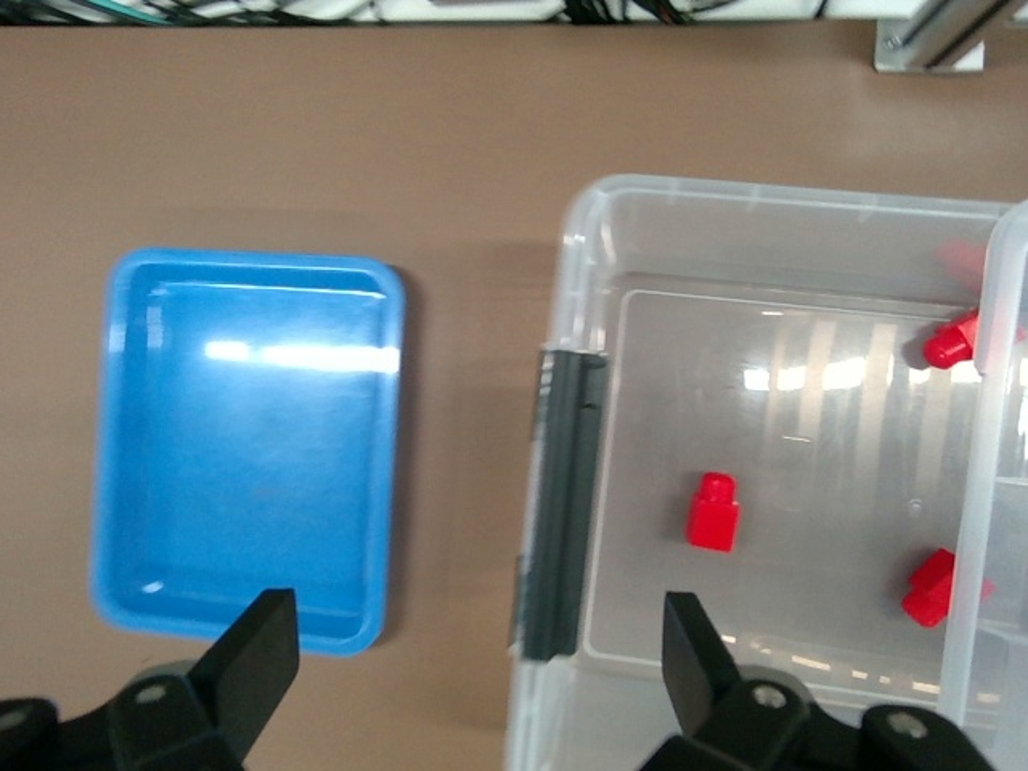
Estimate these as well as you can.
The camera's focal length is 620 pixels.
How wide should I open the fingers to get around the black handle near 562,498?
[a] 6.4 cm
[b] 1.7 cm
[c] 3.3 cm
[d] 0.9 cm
c
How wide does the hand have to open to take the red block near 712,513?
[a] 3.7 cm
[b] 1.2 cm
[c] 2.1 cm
a
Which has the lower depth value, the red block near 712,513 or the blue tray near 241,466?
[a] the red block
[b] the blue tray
a
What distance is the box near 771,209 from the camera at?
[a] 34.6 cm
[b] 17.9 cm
a
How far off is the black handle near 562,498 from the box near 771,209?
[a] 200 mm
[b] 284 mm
a
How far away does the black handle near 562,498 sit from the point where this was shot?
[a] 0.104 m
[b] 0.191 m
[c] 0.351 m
c
